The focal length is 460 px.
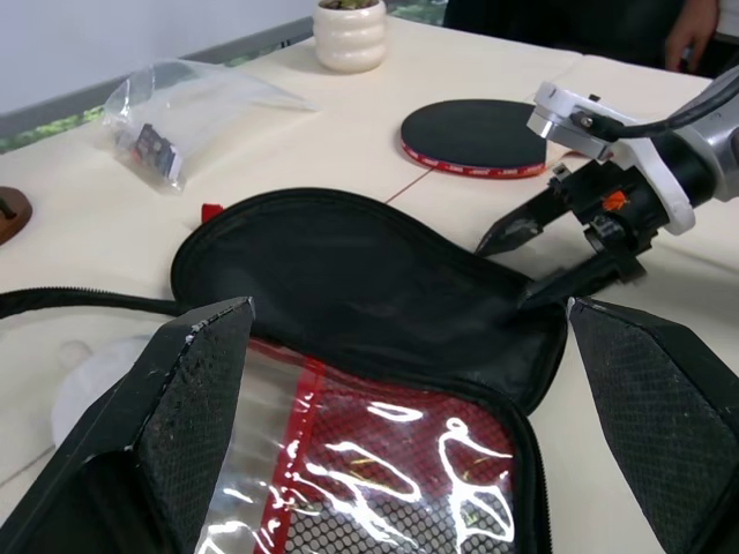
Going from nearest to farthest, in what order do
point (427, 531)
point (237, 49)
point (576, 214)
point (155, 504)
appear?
point (155, 504), point (427, 531), point (576, 214), point (237, 49)

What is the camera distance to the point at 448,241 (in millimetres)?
336

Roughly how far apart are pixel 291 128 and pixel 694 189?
387mm

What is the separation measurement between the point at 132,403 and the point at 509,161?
41.1cm

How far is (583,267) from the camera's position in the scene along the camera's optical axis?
265mm

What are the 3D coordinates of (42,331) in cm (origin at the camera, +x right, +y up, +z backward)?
(-21.6, -3.5, -29.7)

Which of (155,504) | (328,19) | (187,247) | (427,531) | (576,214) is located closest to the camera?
(155,504)

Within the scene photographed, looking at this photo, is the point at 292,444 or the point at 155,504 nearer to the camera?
the point at 155,504

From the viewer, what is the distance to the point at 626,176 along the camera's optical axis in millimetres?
251

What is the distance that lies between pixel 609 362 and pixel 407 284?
22.9cm

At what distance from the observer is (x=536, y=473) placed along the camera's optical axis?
21.7 centimetres

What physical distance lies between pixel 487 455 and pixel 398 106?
0.43 m

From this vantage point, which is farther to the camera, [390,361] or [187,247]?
[187,247]

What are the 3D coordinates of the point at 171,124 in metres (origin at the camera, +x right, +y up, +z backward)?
(-0.196, 0.154, -0.447)

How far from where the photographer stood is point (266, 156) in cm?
45.8

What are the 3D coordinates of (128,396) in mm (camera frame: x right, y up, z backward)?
(-34, -17, -63)

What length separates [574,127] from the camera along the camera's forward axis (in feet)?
0.80

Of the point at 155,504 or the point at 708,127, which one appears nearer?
the point at 155,504

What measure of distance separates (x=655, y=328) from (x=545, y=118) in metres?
0.20

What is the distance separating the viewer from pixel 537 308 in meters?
0.29

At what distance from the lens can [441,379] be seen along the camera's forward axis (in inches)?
10.03

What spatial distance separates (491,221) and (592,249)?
0.08 meters

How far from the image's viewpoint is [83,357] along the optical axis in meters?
0.28
